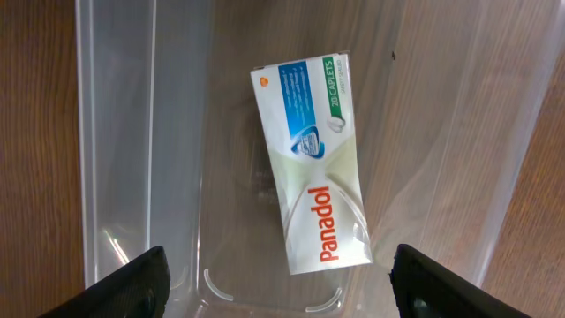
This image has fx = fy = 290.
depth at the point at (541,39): 16.8 cm
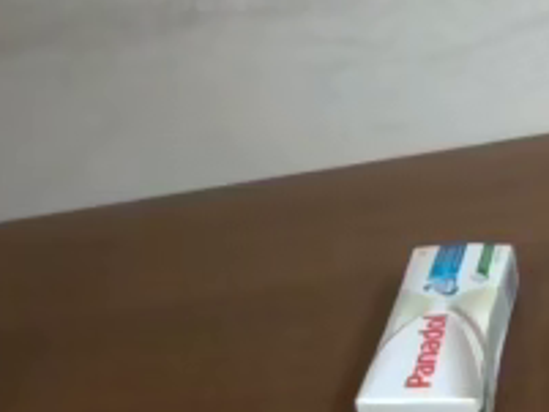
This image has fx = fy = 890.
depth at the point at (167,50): 61.6 cm
